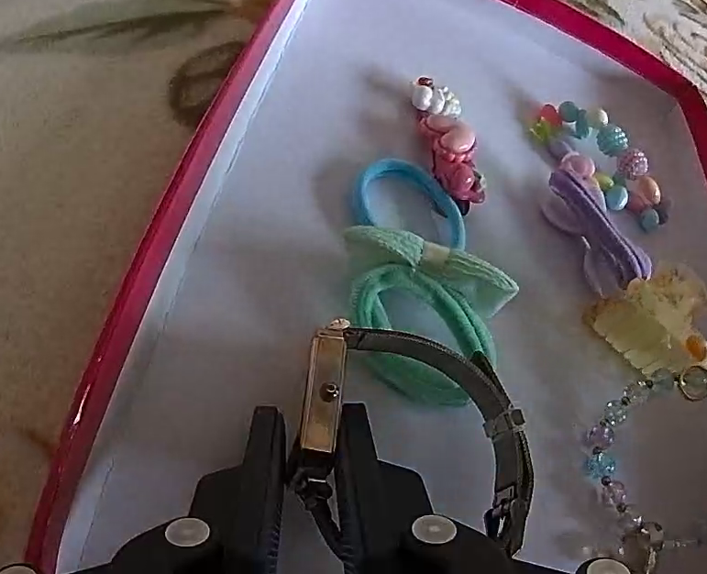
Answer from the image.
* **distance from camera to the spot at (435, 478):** 6 inches
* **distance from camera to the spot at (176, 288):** 7 inches
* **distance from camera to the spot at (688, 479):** 7 inches
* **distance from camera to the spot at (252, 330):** 7 inches
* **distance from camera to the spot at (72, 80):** 8 inches
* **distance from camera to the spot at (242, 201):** 8 inches
